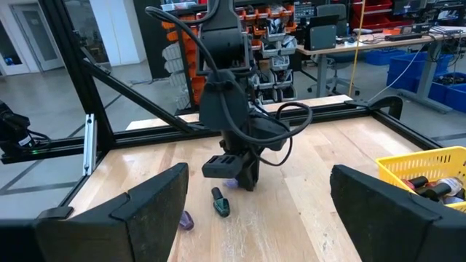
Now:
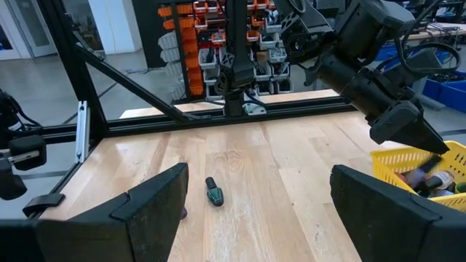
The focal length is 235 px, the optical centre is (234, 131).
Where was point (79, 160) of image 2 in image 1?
[87, 172]
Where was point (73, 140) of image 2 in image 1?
[81, 152]
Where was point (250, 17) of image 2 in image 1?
[252, 27]
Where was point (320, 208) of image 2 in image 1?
[328, 217]
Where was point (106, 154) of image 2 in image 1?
[113, 166]
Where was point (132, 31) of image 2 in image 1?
[137, 43]
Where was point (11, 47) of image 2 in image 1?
[20, 62]
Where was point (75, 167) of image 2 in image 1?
[83, 179]
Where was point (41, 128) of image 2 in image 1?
[50, 141]
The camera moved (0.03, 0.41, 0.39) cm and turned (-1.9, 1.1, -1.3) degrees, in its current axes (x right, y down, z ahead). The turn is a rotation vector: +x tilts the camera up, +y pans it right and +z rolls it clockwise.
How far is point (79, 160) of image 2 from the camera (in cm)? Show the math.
In image 1: (87, 172)
Lens distortion: small
With the camera's turn undone = (87, 172) rotated by (1.9, -1.1, 1.3) degrees = (81, 161)
Parallax in x = 81 - 79 = 2 px, too small to triangulate
Depth ≈ 52.4 cm
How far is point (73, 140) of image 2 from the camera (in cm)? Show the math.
In image 1: (81, 152)
Lens distortion: small
With the camera's turn undone = (81, 152) rotated by (1.9, -1.1, 1.3) degrees = (74, 141)
Parallax in x = 74 - 73 = 1 px, too small to triangulate
Depth ≈ 60.7 cm
